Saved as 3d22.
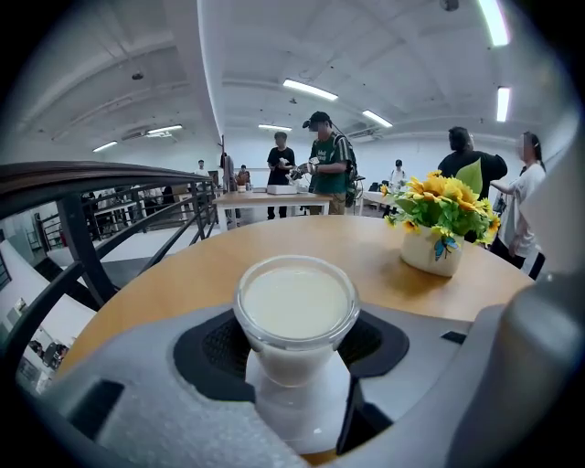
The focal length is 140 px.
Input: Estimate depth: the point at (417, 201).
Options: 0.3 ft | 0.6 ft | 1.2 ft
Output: 0.6 ft
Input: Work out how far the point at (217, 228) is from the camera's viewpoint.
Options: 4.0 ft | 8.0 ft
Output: 8.0 ft
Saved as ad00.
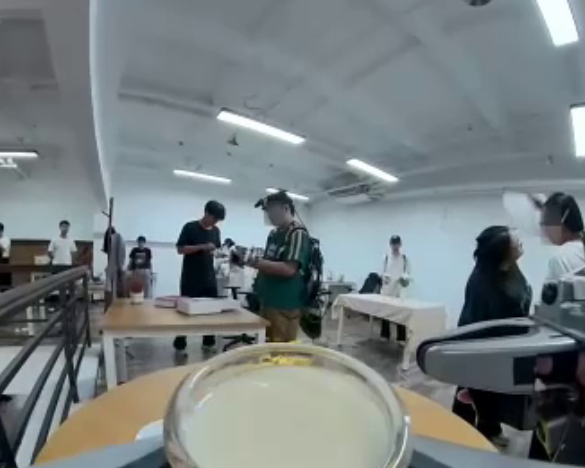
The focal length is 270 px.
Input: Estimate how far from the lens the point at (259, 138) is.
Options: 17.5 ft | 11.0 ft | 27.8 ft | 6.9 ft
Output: 17.5 ft
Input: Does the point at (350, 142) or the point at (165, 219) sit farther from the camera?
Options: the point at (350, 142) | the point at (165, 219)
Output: the point at (165, 219)
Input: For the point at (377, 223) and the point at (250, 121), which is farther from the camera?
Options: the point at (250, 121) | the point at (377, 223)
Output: the point at (377, 223)
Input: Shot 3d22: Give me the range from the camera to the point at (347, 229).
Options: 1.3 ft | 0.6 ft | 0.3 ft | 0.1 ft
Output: 1.3 ft
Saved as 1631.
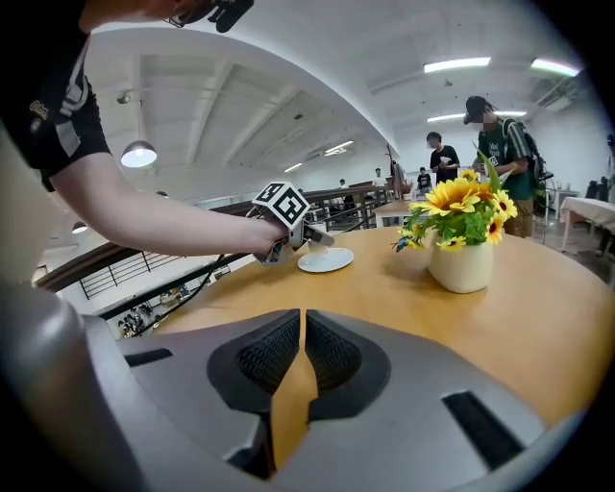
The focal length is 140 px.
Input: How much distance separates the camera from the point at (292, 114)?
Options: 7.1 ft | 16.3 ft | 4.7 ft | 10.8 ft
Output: 10.8 ft
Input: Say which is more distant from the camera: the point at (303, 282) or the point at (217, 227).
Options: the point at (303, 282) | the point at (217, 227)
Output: the point at (303, 282)
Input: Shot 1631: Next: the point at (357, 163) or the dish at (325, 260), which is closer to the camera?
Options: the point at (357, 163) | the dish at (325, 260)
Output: the dish at (325, 260)
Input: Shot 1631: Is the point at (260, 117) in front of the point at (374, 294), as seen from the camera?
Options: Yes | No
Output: No
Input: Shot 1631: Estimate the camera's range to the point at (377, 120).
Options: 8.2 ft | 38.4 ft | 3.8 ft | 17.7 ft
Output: 8.2 ft
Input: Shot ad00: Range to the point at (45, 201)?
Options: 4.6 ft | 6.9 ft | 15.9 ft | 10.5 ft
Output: 15.9 ft
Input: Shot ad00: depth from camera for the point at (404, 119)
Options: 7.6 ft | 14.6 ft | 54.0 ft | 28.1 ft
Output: 14.6 ft
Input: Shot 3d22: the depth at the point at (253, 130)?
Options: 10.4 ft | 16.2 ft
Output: 16.2 ft
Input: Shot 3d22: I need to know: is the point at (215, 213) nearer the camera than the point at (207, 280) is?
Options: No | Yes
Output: No
